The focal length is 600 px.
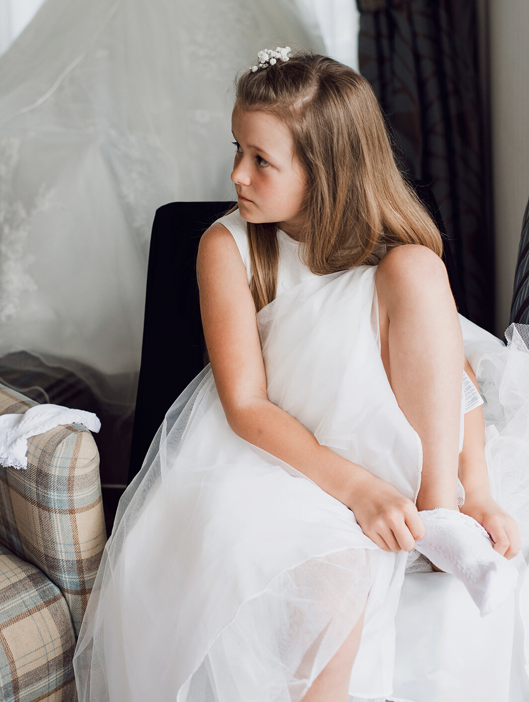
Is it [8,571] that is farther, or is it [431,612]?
[8,571]

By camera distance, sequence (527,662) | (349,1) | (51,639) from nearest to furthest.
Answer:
(527,662), (51,639), (349,1)

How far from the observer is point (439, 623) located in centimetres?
72

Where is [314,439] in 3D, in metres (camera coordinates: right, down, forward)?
(0.07, 0.13, 0.86)

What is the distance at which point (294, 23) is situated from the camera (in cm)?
157

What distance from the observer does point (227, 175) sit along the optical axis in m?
1.66

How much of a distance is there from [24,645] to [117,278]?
1045 mm

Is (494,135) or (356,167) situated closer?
(356,167)

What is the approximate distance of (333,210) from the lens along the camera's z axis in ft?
3.20

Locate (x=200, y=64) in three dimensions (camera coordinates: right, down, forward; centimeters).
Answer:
(-17, -76, 160)

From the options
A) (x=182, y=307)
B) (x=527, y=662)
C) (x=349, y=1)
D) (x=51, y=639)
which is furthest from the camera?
(x=349, y=1)

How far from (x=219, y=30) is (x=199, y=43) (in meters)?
0.06

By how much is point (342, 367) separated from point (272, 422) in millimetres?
130

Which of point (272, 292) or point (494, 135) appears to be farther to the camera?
point (494, 135)

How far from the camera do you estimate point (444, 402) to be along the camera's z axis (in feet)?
2.69

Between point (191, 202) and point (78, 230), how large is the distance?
477 mm

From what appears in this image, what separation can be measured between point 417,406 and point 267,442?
0.71ft

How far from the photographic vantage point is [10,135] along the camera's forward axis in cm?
165

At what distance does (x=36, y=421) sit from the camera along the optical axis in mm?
1003

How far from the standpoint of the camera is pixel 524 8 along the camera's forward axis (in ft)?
4.33

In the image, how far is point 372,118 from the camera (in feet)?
3.16

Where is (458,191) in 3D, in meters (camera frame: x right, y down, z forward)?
(0.50, -0.41, 1.55)

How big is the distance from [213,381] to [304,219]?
320 mm
